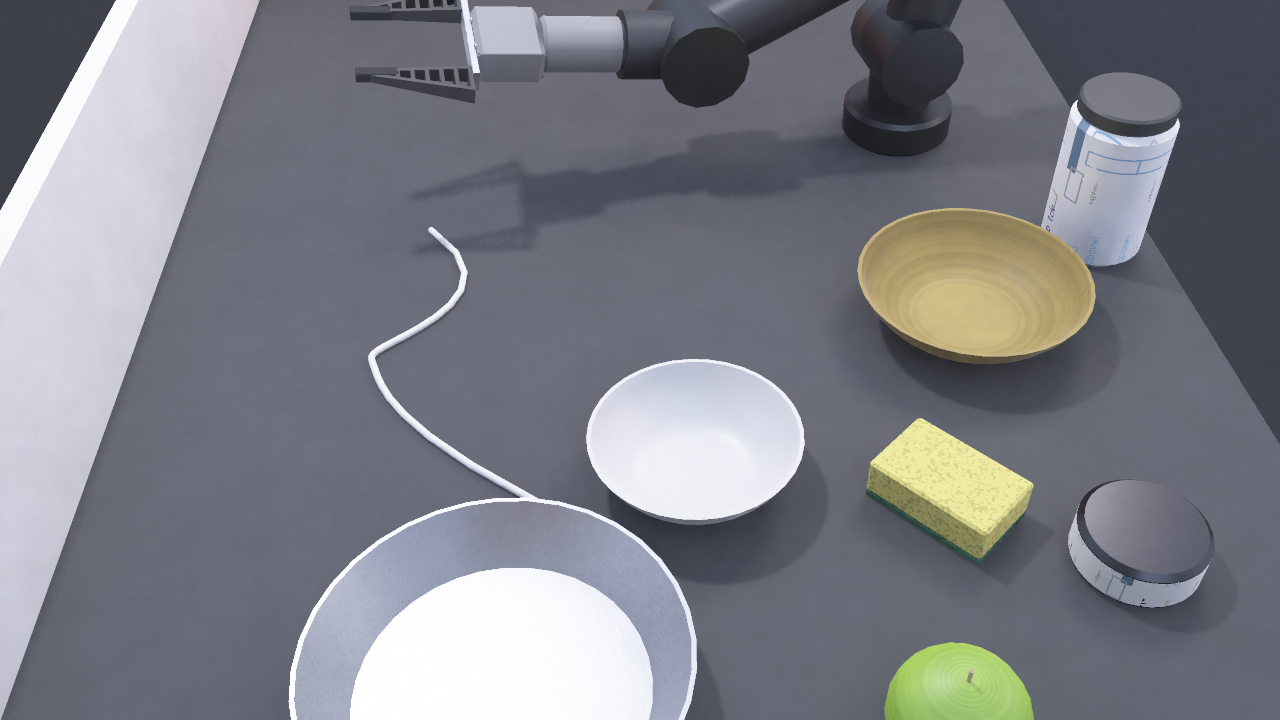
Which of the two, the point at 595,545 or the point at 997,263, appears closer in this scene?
the point at 595,545

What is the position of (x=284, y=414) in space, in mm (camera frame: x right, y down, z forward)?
(-275, 42, 908)

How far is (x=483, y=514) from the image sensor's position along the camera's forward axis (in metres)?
0.781

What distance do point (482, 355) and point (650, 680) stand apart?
0.329 meters

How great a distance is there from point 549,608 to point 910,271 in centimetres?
43.4

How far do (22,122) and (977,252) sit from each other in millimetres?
2754

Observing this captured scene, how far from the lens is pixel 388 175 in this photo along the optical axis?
3.734 ft

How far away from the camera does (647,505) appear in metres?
0.815

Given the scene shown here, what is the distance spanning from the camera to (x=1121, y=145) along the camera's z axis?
36.08 inches

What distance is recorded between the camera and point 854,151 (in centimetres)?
114.2

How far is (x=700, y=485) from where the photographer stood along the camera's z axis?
2.749 feet

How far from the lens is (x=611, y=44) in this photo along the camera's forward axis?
1.025 m

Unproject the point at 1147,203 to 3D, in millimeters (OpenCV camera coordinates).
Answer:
(415, -128, 961)

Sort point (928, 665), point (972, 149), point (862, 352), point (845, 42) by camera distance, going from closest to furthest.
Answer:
1. point (928, 665)
2. point (862, 352)
3. point (972, 149)
4. point (845, 42)

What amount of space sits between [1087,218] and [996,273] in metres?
0.084

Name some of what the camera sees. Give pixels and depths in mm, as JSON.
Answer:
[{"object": "jar", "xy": [1112, 165], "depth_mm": 930}, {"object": "can", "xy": [1140, 543], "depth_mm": 751}]

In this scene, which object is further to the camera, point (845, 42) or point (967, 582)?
point (845, 42)

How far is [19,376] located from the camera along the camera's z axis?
2.550 ft
